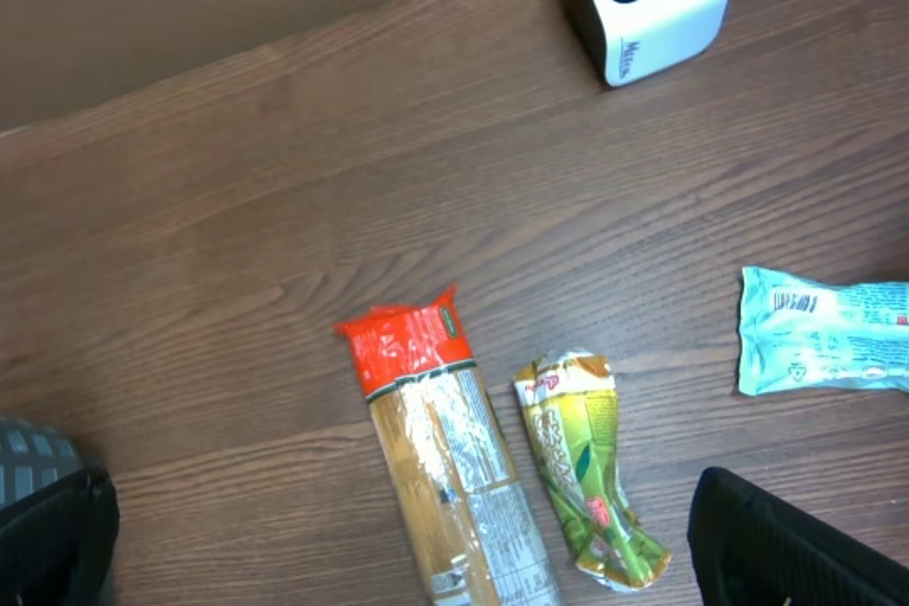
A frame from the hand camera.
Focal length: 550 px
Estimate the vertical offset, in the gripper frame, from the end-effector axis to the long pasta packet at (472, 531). It's 200 mm down.
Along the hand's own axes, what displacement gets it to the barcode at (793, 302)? You'd move 268 mm right, 86 mm down and 257 mm forward.
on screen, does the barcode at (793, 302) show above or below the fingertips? The barcode at (793, 302) appears above the fingertips in the image.
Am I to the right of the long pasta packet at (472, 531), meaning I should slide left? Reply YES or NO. NO.
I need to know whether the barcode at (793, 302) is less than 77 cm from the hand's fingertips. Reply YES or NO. YES.
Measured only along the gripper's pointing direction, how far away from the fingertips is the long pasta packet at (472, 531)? It's 169 mm.
